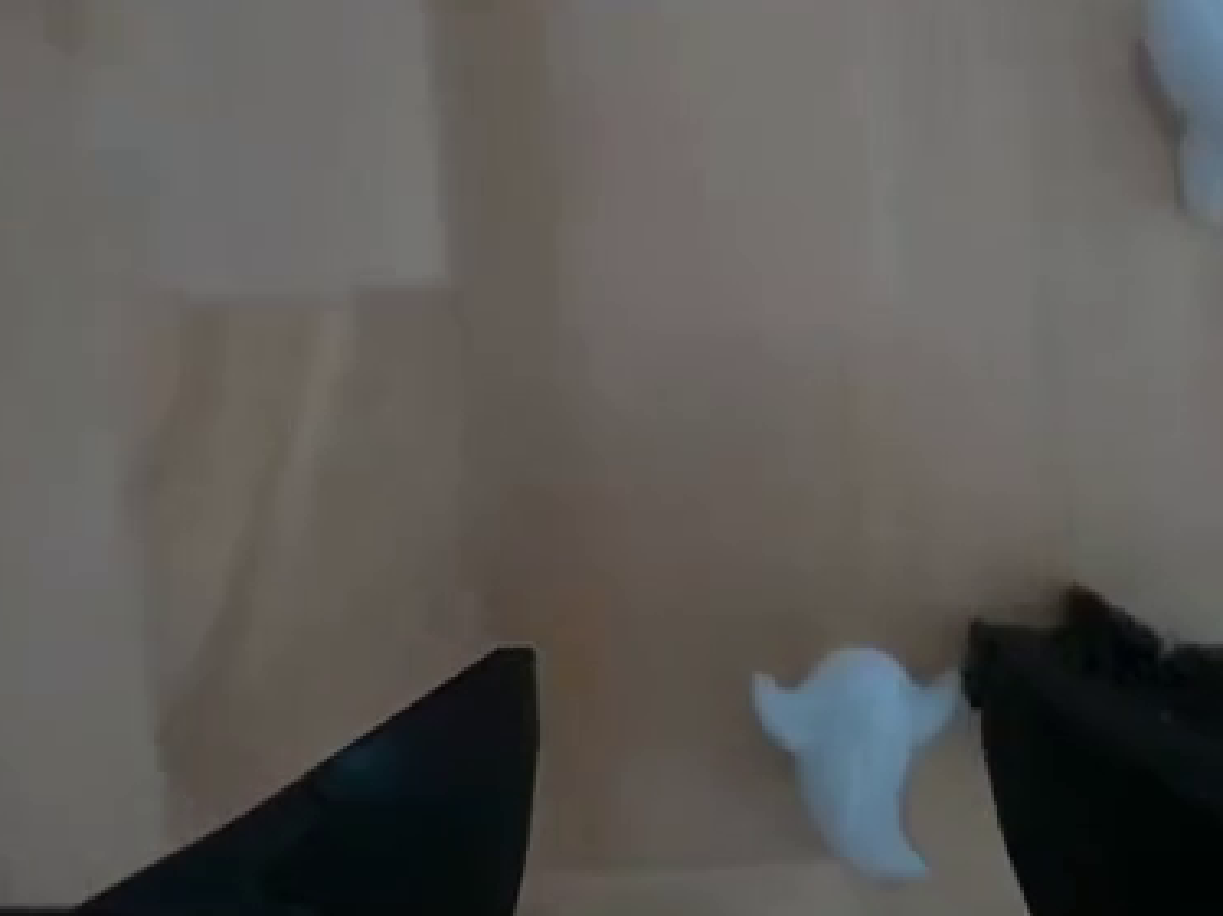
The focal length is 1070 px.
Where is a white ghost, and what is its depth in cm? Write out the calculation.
Position in the image: (858, 714)
Edges: (827, 844), (864, 648)
Span in pixels = sqrt((864 - 827)^2 + (844 - 648)^2) = 199 px
True span: about 2.7 cm
Distance from the camera = focal length * true span / span in pixels = 1070 * 2.7 / 199 = 14.5 cm
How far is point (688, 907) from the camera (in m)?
0.142
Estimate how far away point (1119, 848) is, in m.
0.080
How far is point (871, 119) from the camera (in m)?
0.133
